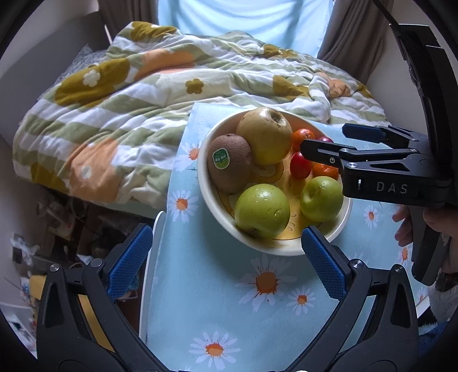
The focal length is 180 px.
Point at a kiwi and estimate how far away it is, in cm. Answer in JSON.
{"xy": [229, 159], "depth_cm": 17.5}
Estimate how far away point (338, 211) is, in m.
0.16
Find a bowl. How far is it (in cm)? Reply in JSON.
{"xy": [268, 176], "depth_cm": 21.9}
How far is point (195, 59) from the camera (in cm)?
64.4
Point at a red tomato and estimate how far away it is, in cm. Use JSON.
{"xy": [299, 166], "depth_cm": 20.5}
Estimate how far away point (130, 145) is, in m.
0.46
